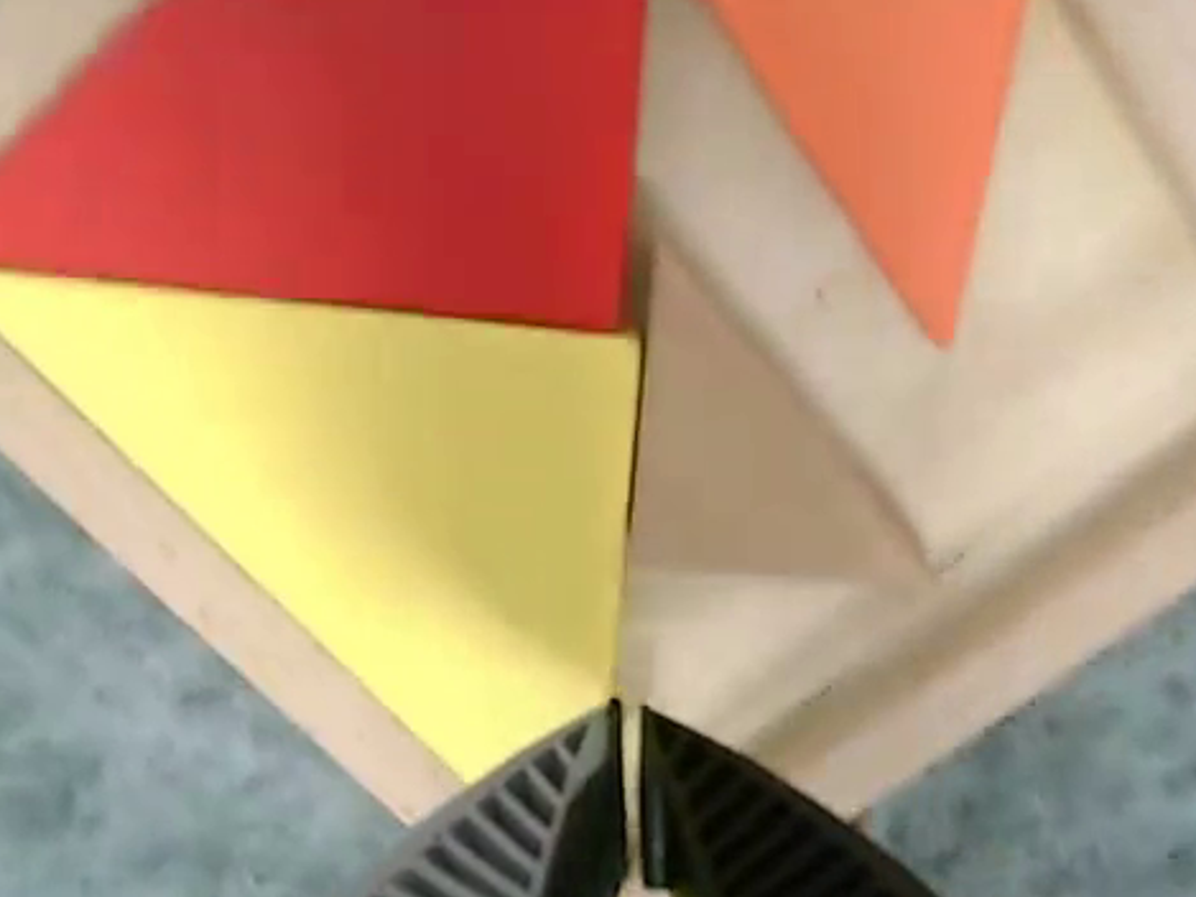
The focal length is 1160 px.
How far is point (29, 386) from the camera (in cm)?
11.3
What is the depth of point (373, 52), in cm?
10.0
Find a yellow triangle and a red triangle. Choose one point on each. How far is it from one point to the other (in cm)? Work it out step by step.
Yellow triangle: pixel (393, 480), depth ≈ 11.7 cm
Red triangle: pixel (345, 126), depth ≈ 10.2 cm
Offset in the image plane ≈ 3.0 cm
Depth offset = 11.7 − 10.2 = 1.5 cm
Straight-line distance = √(offset in the image plane² + depth offset²) = √(3.0² + 1.5²) = 3.4 cm
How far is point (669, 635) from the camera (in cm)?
13.0
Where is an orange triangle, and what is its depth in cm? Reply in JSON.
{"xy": [891, 98], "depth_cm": 10.0}
